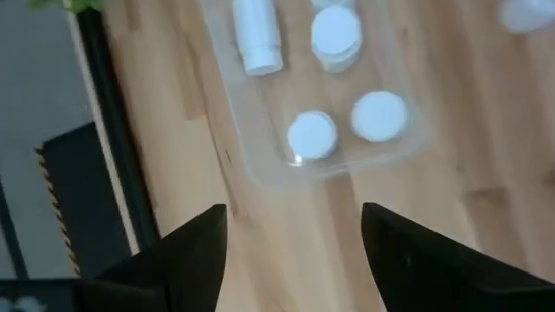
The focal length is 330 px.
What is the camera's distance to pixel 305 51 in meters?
0.325

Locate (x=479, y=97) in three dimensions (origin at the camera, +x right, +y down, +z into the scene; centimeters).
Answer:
(17.9, -5.2, 29.5)

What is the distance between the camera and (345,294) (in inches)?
13.16

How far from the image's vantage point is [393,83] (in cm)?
31.0

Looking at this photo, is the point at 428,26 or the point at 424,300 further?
the point at 428,26

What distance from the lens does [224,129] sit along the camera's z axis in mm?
350

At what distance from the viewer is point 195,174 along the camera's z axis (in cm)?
36.1

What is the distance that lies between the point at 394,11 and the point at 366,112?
124mm

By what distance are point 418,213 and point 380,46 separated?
0.161 meters

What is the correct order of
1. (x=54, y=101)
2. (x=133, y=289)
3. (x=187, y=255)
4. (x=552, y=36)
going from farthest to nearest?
(x=54, y=101), (x=552, y=36), (x=187, y=255), (x=133, y=289)

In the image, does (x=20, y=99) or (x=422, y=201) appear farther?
(x=20, y=99)

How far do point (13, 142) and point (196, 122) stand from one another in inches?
59.32

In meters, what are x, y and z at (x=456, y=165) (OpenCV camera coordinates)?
(0.163, 0.009, 0.303)

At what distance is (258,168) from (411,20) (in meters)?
0.201

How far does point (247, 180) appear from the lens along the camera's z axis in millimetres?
348

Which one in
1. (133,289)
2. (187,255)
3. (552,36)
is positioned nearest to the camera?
(133,289)

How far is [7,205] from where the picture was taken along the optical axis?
4.725ft

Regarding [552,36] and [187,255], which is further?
[552,36]

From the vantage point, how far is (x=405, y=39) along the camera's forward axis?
0.305m

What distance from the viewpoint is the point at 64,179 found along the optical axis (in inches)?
48.79

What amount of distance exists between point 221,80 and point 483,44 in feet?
0.810

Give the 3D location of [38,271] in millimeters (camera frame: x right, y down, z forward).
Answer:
(-1077, 524, 1425)

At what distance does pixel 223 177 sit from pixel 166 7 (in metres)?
0.195
